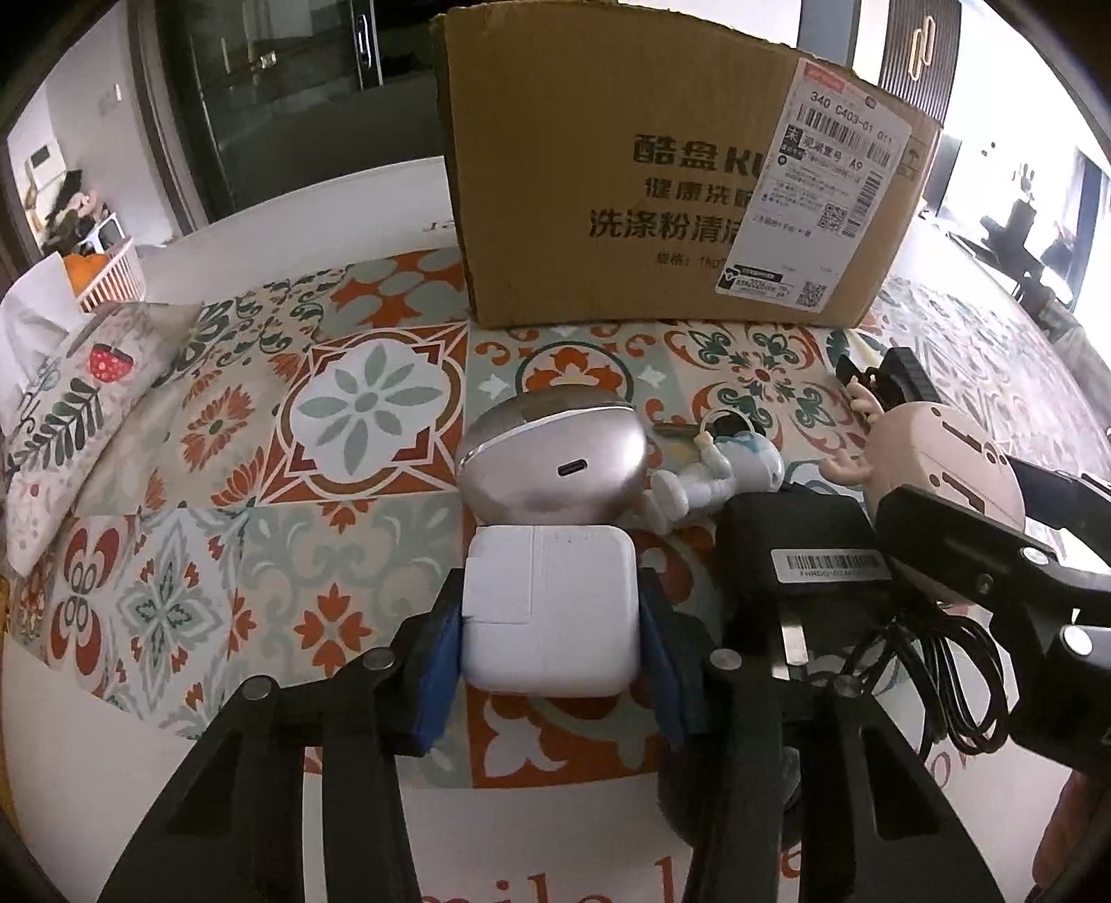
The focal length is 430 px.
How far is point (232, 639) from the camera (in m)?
0.116
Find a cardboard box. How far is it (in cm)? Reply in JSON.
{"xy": [611, 136], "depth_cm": 11.6}
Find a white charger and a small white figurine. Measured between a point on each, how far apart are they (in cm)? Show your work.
White charger: at (549, 597), depth: about 9.9 cm
Small white figurine: at (742, 462), depth: about 12.4 cm
Difference across the image: about 6.9 cm
Depth difference = 12.4 - 9.9 = 2.5 cm
Distance = sqrt(difference across the image^2 + depth difference^2) = sqrt(6.9^2 + 2.5^2) = 7.3 cm
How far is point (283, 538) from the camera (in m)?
0.139
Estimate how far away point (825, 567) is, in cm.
9.3
